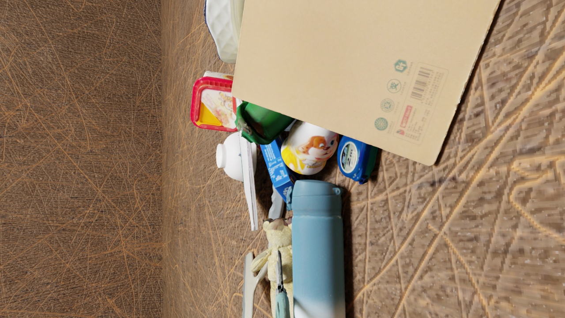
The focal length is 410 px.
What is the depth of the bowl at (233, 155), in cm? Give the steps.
Edges: (237, 131), (237, 180)
Physical span ≈ 10.1 cm
Apparent span = 180 - 131 = 49 px
Distance from the camera = focal length * physical span / apparent span = 410 * 10.1 / 49 = 84.5 cm
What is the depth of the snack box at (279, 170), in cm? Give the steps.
Edges: (260, 145), (286, 202)
Physical span ≈ 9.1 cm
Apparent span = sqrt((286 - 260)^2 + (202 - 145)^2) = 63 px
Distance from the camera = focal length * physical span / apparent span = 410 * 9.1 / 63 = 59.2 cm
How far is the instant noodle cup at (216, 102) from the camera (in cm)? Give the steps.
Edges: (213, 72), (213, 130)
Physical span ≈ 12.7 cm
Apparent span = 130 - 72 = 58 px
Distance from the camera = focal length * physical span / apparent span = 410 * 12.7 / 58 = 89.8 cm
